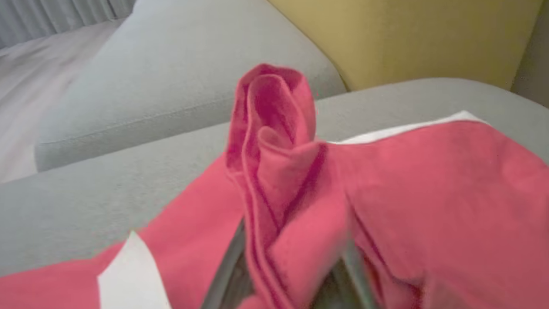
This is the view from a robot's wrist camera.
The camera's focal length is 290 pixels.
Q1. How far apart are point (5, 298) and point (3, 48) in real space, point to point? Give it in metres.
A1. I'd say 3.967 m.

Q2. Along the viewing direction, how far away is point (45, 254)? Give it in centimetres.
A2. About 20.6 cm from the camera.

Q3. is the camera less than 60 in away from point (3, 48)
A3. no

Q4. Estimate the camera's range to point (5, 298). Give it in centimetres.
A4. 14.9 cm or so.

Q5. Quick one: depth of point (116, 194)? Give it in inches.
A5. It's about 9.9 in away.

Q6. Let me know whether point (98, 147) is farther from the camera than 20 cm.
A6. yes

